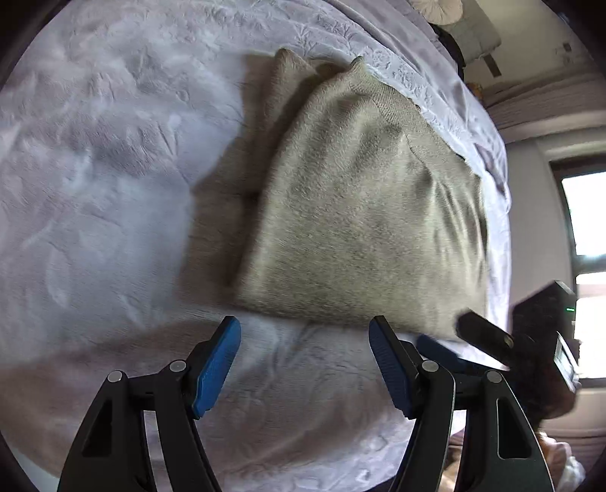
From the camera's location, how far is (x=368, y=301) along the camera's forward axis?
160 mm

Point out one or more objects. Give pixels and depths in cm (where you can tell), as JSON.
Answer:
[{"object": "grey-brown knit garment", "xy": [352, 212], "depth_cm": 16.2}, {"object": "pale lilac bedspread", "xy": [95, 170]}, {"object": "window", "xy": [587, 235]}]

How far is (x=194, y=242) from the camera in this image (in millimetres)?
120

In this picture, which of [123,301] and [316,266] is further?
[316,266]

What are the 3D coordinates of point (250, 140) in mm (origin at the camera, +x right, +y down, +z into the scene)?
(-36, -81, 144)

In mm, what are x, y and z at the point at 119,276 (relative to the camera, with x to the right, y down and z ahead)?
(-96, 10, 94)

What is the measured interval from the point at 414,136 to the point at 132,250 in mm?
302

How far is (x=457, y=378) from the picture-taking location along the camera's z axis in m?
0.068

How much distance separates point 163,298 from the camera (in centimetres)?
10.6

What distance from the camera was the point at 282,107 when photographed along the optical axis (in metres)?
0.150

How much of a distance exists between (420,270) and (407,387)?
163mm

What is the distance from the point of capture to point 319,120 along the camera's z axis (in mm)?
153

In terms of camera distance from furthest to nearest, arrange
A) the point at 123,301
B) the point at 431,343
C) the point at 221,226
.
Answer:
1. the point at 431,343
2. the point at 221,226
3. the point at 123,301

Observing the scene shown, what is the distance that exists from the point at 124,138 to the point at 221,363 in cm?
14.1

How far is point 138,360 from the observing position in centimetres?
9.0

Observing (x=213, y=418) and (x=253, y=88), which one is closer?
(x=213, y=418)

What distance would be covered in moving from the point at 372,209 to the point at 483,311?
0.271 metres

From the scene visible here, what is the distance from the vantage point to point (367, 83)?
19.6cm
